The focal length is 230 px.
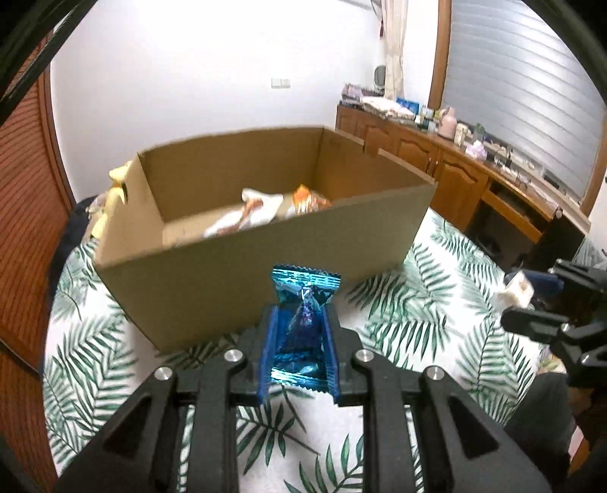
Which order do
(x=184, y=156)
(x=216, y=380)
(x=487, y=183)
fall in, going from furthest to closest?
(x=487, y=183), (x=184, y=156), (x=216, y=380)

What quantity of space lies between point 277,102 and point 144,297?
6.862 ft

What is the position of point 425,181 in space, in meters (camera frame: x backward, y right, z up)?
(-0.228, 0.139, 0.079)

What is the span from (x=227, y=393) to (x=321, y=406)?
0.139m

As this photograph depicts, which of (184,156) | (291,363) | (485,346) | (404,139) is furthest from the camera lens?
(404,139)

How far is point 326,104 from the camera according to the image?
1.922 metres

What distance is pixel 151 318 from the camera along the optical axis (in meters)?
0.143

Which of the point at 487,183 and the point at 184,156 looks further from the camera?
the point at 487,183

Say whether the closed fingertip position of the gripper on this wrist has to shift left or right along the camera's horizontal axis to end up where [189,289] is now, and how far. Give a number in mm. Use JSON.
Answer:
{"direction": "left", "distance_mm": 76}

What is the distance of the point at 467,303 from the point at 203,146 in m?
0.433

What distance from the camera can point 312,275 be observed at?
12.6 cm

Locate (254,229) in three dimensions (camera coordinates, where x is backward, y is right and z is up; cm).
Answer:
(-13.6, -2.8, 1.3)

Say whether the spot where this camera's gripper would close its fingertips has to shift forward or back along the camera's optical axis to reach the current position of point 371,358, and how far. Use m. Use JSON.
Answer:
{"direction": "back", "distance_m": 0.054}

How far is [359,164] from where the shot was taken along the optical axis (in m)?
0.316

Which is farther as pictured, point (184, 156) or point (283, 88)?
point (283, 88)

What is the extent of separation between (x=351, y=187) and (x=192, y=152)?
0.244 metres

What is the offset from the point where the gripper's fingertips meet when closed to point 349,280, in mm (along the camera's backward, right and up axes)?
(-119, 52, 4)

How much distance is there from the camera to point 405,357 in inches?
7.88

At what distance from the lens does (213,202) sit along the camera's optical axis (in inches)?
13.94

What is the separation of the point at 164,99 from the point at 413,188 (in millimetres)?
1936

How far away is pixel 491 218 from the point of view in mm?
1173

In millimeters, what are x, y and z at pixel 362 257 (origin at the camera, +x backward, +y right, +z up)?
(-227, 60, -6)

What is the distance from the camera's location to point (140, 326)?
5.62 inches

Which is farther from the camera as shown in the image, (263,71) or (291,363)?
(263,71)

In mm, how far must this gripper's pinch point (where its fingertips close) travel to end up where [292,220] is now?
57

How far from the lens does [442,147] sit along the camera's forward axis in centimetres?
116.9

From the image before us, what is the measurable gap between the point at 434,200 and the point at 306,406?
157.6 centimetres
